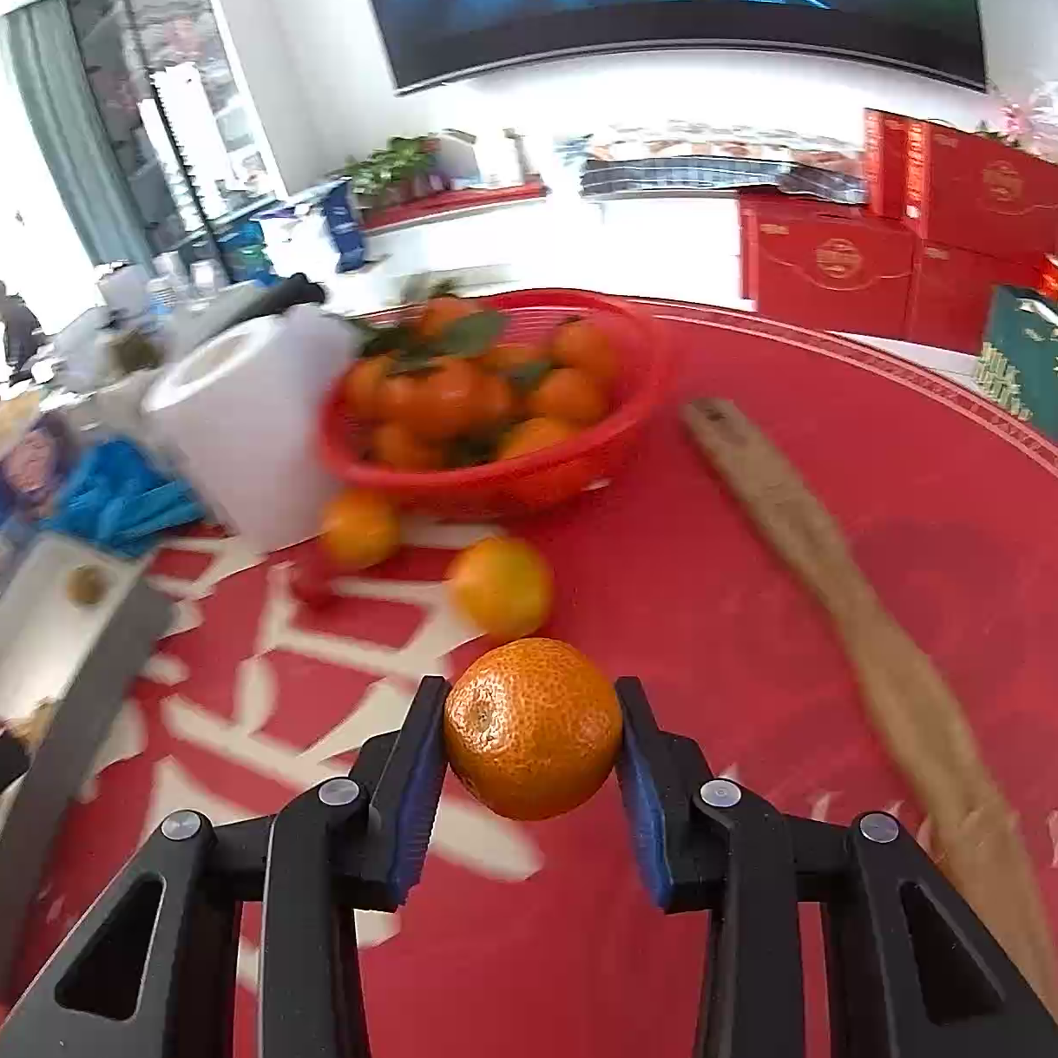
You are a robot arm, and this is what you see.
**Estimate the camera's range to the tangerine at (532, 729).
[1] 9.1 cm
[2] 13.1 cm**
[1]

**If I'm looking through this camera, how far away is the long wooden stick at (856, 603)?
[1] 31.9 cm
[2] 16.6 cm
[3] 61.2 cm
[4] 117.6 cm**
[2]

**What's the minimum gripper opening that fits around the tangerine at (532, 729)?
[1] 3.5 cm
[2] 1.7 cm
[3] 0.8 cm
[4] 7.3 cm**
[1]

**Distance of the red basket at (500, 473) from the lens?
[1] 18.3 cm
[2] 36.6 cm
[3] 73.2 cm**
[1]

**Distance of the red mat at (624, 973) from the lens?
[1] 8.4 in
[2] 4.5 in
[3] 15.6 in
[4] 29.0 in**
[2]

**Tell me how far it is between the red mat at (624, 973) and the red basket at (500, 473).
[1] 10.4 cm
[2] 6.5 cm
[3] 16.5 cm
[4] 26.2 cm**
[3]

